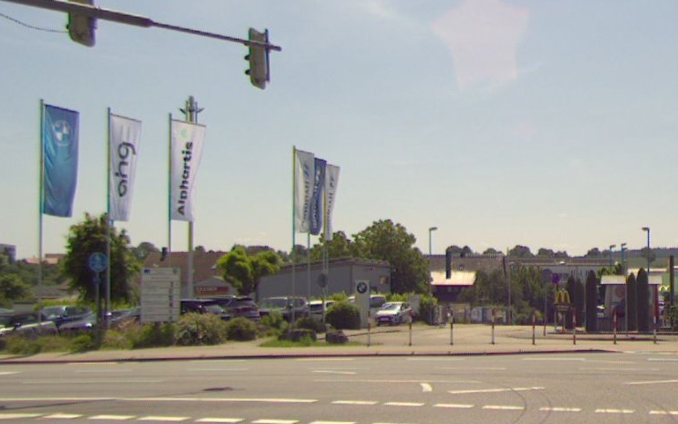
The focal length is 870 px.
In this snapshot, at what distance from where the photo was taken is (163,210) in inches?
1329

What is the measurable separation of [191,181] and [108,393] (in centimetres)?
2335

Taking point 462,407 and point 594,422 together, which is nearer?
point 594,422

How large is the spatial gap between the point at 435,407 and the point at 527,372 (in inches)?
181

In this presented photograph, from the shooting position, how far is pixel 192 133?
115 feet

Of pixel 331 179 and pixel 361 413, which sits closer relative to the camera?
pixel 361 413

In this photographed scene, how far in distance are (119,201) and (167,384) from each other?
2082 cm

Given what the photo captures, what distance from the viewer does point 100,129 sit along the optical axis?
108 ft

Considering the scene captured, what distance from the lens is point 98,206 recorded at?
112 ft

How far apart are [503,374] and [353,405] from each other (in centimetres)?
452

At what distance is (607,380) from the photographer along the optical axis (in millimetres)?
12167

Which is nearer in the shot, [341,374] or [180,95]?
[341,374]

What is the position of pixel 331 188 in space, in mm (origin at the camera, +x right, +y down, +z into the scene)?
(-252, -1131, 45017)

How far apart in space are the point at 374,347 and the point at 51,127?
14.5 meters

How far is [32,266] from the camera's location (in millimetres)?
31431

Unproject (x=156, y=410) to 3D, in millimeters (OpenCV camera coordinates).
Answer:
(-1953, 2122, 10159)

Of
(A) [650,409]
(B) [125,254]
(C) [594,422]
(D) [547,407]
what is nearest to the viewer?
(C) [594,422]

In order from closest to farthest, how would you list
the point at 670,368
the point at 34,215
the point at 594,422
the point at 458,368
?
the point at 594,422 → the point at 670,368 → the point at 458,368 → the point at 34,215

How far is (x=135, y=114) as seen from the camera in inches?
1352

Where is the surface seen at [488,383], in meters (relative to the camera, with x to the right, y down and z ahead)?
(2.12, 2.36, 12.22)

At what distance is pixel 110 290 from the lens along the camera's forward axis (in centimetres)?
3423

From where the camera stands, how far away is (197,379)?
48.1 feet

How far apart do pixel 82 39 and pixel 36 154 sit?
1748 centimetres
